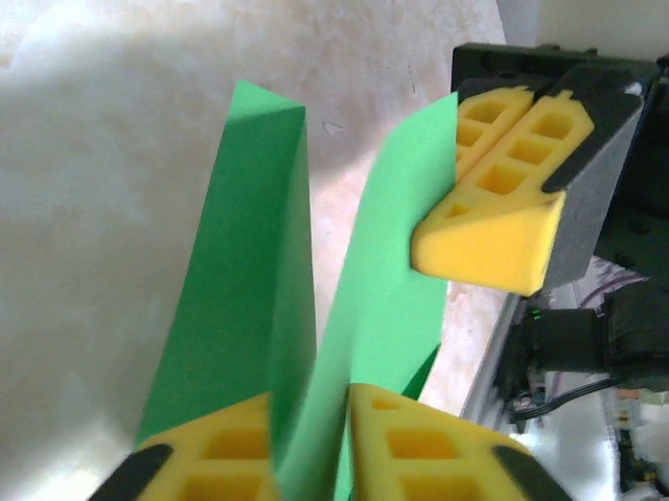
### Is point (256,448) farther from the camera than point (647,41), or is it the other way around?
point (647,41)

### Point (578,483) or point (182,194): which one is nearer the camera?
point (182,194)

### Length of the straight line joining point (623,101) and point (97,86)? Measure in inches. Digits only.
5.9

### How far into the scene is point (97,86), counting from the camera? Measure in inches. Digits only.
4.8

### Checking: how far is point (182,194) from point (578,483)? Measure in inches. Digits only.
25.9

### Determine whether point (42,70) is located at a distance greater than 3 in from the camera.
yes

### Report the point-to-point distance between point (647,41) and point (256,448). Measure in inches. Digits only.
7.8

